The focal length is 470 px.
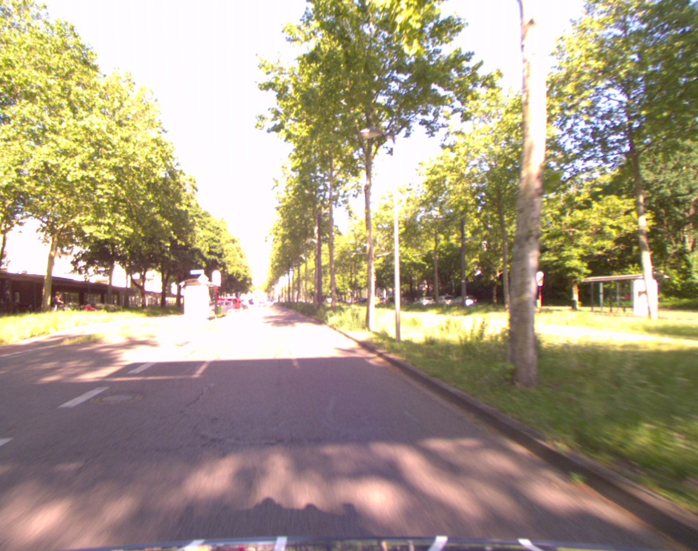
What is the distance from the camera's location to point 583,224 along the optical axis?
43.8 metres

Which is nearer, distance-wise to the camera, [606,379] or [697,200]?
[606,379]

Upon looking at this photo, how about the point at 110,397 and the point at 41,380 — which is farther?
the point at 41,380

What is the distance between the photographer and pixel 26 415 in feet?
20.4

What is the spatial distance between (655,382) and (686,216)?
134ft

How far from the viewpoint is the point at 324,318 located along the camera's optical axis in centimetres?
2593

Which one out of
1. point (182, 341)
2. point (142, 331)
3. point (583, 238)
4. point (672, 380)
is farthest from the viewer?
point (583, 238)

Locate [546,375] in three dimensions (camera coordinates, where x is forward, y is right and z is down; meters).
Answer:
(7.26, 2.76, 1.46)

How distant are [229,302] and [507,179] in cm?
2729

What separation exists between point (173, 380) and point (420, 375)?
487cm

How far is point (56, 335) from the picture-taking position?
62.5 ft

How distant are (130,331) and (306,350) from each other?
10.5m

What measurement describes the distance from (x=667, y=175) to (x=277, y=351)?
35.6m

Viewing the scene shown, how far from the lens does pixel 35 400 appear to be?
7155mm

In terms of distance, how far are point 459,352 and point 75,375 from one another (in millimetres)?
8661

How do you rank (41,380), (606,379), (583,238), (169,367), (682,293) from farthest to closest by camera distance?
(682,293)
(583,238)
(169,367)
(41,380)
(606,379)

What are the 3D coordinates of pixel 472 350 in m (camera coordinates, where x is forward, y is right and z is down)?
(9.99, 2.40, 1.53)

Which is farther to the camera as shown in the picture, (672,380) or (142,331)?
(142,331)

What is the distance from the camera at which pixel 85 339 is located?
16.9m

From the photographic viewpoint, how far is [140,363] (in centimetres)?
1132

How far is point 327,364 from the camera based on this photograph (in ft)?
36.3

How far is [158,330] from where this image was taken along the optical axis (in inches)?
793

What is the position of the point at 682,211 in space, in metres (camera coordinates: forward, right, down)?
(39.89, 24.41, -4.62)
